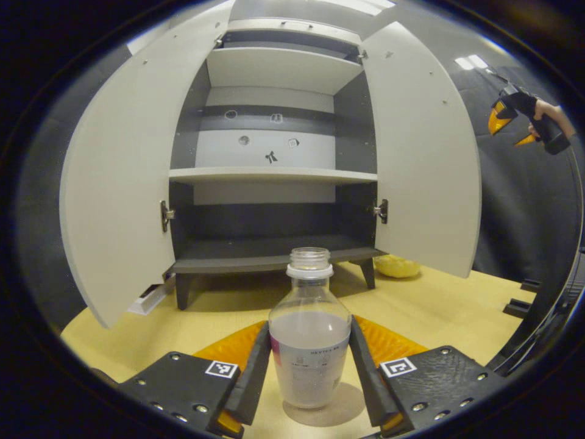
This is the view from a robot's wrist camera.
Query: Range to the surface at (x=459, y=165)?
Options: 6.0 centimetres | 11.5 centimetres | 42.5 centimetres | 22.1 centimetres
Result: 22.1 centimetres
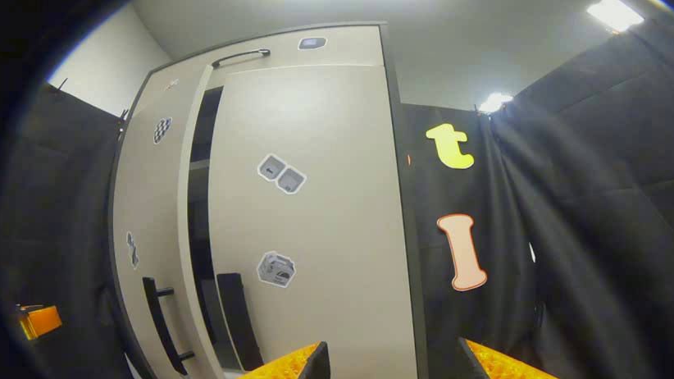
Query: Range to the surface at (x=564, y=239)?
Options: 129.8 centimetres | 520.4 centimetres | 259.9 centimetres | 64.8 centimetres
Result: 64.8 centimetres
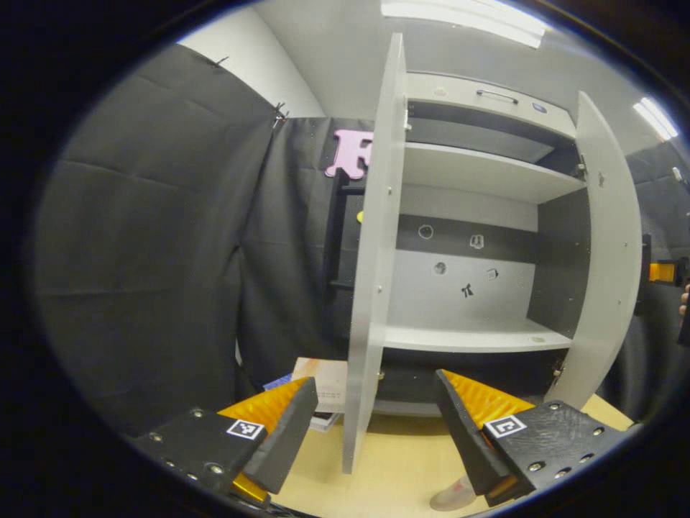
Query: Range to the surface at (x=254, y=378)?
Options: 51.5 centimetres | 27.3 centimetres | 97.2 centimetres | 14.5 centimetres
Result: 97.2 centimetres
